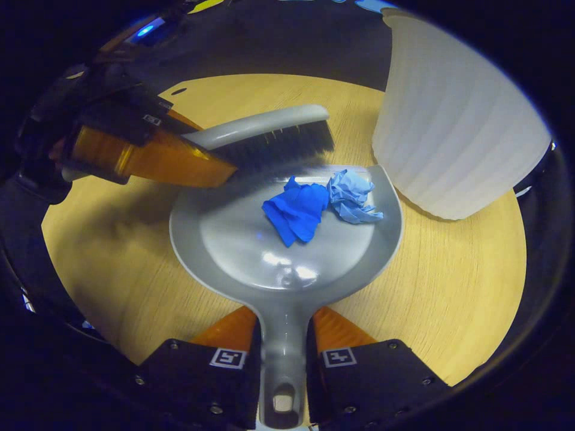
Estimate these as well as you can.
Quick one: pixel (239, 243) or pixel (214, 93), which is farther out from the camera?
a) pixel (239, 243)
b) pixel (214, 93)
=> b
Quick one: pixel (389, 323) or pixel (342, 143), which is farther out from the camera?
a) pixel (389, 323)
b) pixel (342, 143)
=> b
Quick one: pixel (202, 284) or the dustpan at (235, 239), which is farther out from the camera?
a) pixel (202, 284)
b) the dustpan at (235, 239)
=> b
Distance of pixel (239, 243) relative to the dustpan at (235, 239)?
=> 0.6 centimeters
Say whether pixel (235, 261) is located less than 8.7 centimeters from the camera that shot this.
a) Yes
b) No
=> b
For the log: distance between pixel (214, 93) and pixel (389, 323)?
a) 35.3 centimeters
b) 58.1 centimeters
c) 21.5 centimeters
d) 95.6 centimeters
=> b
Please report the distance between the lens and pixel (191, 236).
a) 15.8 centimeters
b) 8.4 centimeters
=> a
